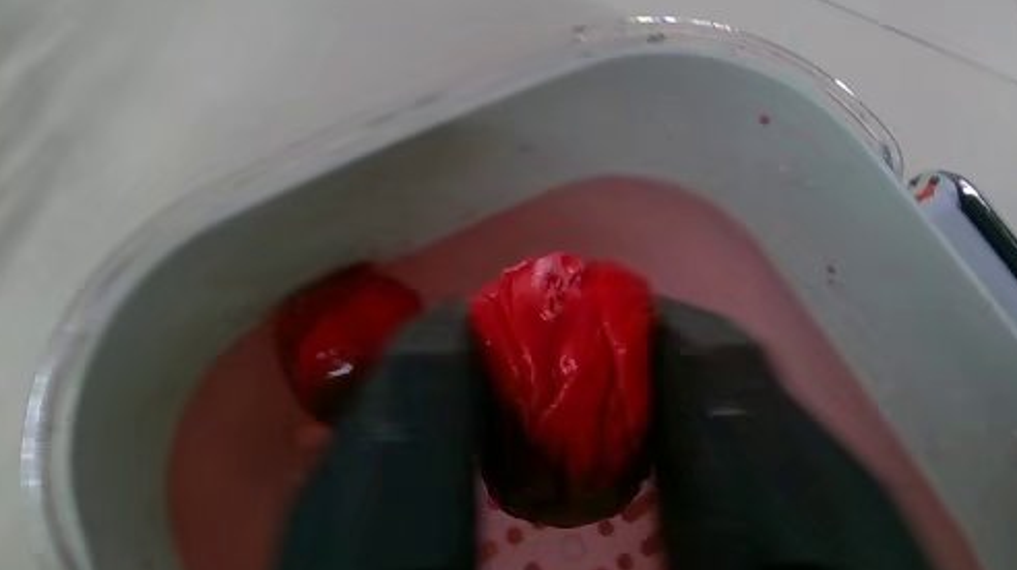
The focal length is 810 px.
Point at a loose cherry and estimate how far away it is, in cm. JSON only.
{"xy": [563, 383], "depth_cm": 7.8}
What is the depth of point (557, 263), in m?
0.087
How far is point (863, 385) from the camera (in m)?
0.161
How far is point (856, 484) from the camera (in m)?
0.064
